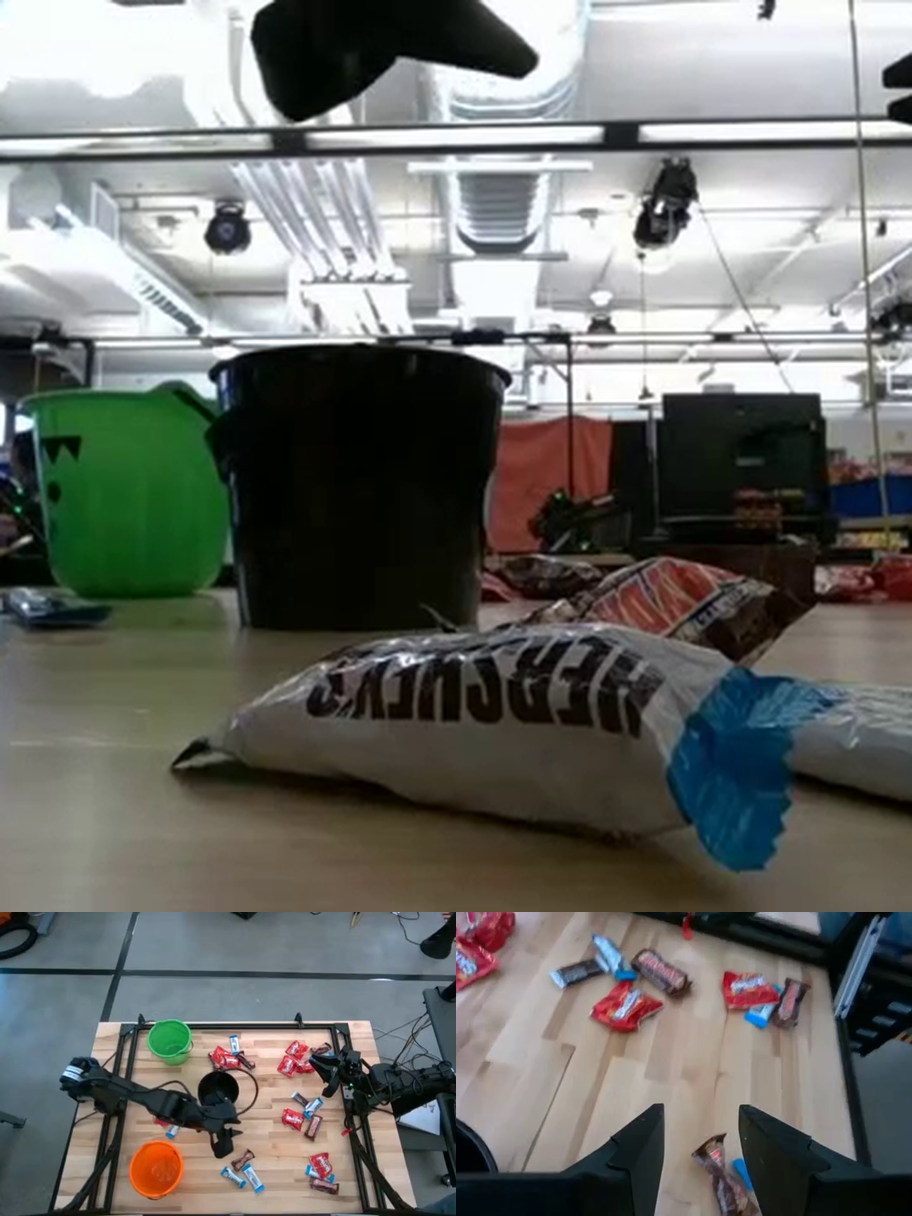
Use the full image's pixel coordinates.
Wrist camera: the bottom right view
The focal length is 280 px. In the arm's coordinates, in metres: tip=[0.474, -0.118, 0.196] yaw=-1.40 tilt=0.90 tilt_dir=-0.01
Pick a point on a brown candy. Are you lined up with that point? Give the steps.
Brown candy: pixel (722, 1184)
Spot straight below the gripper: (646, 1184)
Gap right in the picture ≈ 0.074 m
Gap up in the picture ≈ 0.000 m
Picture right, in the arm's axes = (cos(yaw), sin(yaw)) = (cos(-1.40), sin(-1.40)) = (0.170, -0.985)
Picture up, in the arm's axes = (-sin(yaw), cos(yaw)) = (0.985, 0.170)
Move = gap right × picture right + gap up × picture up = 0.074 × (0.170, -0.985) + 0.000 × (0.985, 0.170) = (0.013, -0.073) m
Target = tip + move = (0.474, -0.118) + (0.013, -0.073) = (0.487, -0.191) m
Distance to move = √(0.013² + (-0.073)²) = 0.074 m
Lined up (within 0.02 m)? 0.074 ≥ 0.02, so no
